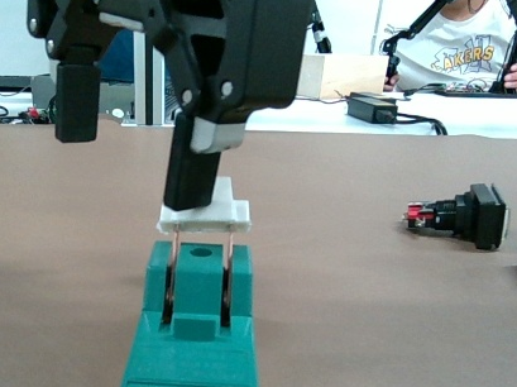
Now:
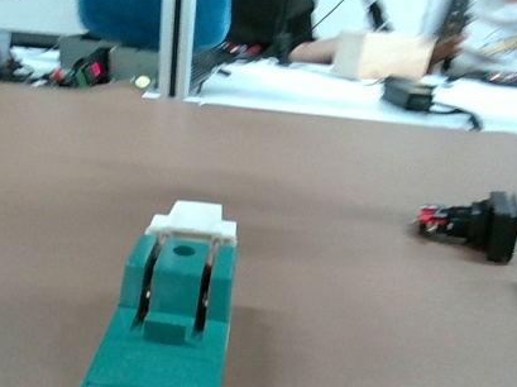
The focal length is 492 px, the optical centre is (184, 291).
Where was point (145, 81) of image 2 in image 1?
[121, 112]
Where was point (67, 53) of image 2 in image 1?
[40, 92]
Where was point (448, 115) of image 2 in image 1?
[412, 124]
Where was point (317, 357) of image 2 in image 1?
[336, 348]
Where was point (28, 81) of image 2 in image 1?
[5, 120]
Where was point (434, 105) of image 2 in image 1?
[398, 116]
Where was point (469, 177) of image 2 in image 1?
[445, 176]
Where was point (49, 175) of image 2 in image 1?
[42, 203]
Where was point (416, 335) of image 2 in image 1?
[425, 321]
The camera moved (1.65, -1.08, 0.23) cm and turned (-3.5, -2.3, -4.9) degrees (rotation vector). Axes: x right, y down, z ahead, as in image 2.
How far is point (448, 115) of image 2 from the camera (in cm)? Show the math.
Same point in image 1: (412, 124)
Lens distortion: small
Without the rotation = (412, 124) rotated by (3.5, 2.3, 4.9) degrees = (457, 108)
Parallax in x = 457 − 448 = 9 px, too small to triangulate
Depth by eye ≈ 81.5 cm
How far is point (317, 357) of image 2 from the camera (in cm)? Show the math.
Same point in image 1: (336, 348)
Lens distortion: small
Without the rotation = (336, 348) rotated by (3.5, 2.3, 4.9) degrees = (353, 332)
Parallax in x = 353 − 317 = 36 px
Pixels from centre = 353 − 184 = 169 px
Depth = (focal length × move right − pixels from centre × move ahead) ÷ parallax = (492 × 1.65 − 169 × 0.23) ÷ 36 = (811.8 − 38.87) ÷ 36 = 772.93 ÷ 36 = 21.5 cm
